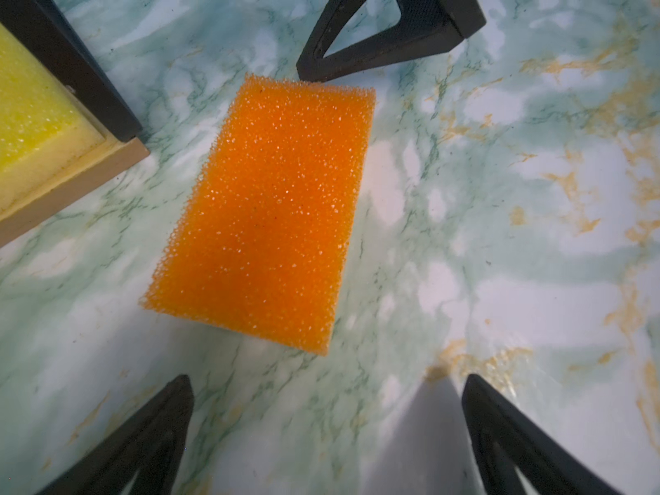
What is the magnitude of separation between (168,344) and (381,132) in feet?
0.45

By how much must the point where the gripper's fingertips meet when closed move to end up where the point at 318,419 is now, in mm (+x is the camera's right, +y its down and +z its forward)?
(-2, 12, 7)

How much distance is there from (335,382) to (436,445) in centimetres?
3.9

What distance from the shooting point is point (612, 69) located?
159 millimetres

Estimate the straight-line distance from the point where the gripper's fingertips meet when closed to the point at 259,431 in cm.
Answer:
2.9

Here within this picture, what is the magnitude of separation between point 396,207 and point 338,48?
11.3cm

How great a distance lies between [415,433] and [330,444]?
30 millimetres

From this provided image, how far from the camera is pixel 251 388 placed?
0.11 meters

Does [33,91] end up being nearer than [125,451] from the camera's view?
No

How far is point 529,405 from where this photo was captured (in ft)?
0.34

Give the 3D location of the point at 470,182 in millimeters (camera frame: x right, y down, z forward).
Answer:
(69, -30, 135)

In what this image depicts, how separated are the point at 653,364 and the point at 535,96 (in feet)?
0.42

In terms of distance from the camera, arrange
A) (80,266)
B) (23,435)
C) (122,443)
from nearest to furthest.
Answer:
1. (122,443)
2. (23,435)
3. (80,266)

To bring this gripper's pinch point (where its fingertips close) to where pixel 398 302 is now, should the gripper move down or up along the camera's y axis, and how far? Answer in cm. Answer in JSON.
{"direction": "up", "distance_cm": 2.4}

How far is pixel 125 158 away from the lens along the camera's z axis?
0.14 meters

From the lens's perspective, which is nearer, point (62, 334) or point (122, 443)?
point (122, 443)

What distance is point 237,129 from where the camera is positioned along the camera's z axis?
0.13m

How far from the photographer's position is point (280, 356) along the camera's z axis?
11.1 cm

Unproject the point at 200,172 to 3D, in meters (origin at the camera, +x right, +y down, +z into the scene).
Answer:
(-0.068, -0.037, 0.142)

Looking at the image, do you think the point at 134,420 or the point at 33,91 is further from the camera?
the point at 33,91

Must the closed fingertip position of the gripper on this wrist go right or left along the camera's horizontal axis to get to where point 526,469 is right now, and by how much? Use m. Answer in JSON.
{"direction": "right", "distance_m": 0.049}

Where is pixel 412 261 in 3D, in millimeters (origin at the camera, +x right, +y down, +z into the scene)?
(36, 5, 122)

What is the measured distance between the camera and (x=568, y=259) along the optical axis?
0.397 ft

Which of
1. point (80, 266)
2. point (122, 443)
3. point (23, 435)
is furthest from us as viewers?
point (80, 266)

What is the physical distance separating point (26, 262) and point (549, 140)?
262 millimetres

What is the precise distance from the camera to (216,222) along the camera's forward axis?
0.372 ft

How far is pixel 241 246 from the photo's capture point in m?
0.12
